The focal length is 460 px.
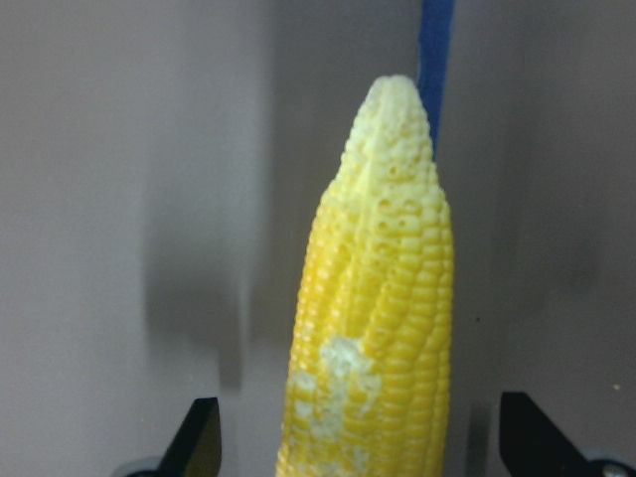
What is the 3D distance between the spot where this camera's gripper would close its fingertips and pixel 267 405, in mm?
34

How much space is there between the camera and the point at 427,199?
0.12 m

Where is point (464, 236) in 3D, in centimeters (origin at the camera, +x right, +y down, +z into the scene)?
(5.0, -0.2, 15.9)

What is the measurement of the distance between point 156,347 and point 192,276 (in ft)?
0.10

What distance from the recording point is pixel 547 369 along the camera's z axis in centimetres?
16.8

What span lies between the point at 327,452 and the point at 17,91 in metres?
0.15

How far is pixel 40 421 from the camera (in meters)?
0.17

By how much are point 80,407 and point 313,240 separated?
114 mm

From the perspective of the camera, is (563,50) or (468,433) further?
(468,433)

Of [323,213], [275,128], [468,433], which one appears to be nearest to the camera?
[323,213]

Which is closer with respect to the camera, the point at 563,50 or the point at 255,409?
the point at 563,50

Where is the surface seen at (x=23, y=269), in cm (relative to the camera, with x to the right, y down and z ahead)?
(-10.4, 1.0, 16.0)

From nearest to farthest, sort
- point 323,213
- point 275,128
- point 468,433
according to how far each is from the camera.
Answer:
point 323,213, point 275,128, point 468,433

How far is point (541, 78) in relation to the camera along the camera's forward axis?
0.15 m

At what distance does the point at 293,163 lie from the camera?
0.503ft

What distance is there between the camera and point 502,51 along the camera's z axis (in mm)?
147

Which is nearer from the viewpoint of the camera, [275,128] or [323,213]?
[323,213]

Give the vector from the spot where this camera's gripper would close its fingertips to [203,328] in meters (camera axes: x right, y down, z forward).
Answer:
(-0.054, -0.026, 0.004)

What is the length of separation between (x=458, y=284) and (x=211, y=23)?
0.12 metres

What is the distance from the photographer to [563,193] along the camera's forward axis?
0.510ft

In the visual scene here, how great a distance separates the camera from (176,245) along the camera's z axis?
15.9 cm

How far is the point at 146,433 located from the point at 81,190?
92 mm

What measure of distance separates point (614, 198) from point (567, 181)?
0.057ft

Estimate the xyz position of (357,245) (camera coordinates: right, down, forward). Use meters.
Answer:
(0.010, 0.001, 0.120)

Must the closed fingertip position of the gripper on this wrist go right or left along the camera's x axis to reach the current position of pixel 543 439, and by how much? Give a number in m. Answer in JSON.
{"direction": "right", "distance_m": 0.043}

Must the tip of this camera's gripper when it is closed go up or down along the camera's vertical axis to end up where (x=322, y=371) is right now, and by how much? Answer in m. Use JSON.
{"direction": "up", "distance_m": 0.022}

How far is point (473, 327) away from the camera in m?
0.17
